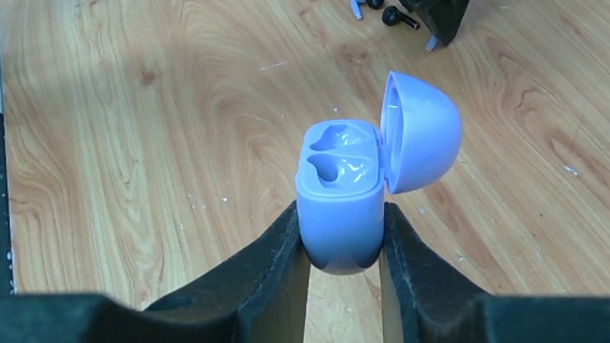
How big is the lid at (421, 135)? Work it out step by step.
Physical span ~ 2.5 cm
Edge pixels: (421, 80), (421, 188)
Span in the image = 188 - 80 = 108 px
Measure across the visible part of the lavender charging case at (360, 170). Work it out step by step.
Physical span ~ 4.7 cm
Edge pixels: (303, 242), (430, 85)
Span in the image = sqrt((430 - 303)**2 + (242 - 85)**2) = 202 px
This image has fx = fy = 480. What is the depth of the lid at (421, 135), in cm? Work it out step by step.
Depth = focal length * physical span / span in the image = 480 * 2.5 / 108 = 11.1 cm
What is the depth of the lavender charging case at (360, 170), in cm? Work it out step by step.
Depth = focal length * physical span / span in the image = 480 * 4.7 / 202 = 11.2 cm
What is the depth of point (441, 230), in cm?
29.9
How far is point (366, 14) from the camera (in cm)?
41.7
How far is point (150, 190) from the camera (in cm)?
33.1
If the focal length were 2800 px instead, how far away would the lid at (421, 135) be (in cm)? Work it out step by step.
Depth = focal length * physical span / span in the image = 2800 * 2.5 / 108 = 64.8 cm
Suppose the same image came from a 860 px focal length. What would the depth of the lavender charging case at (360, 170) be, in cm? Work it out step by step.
Depth = focal length * physical span / span in the image = 860 * 4.7 / 202 = 20.0 cm
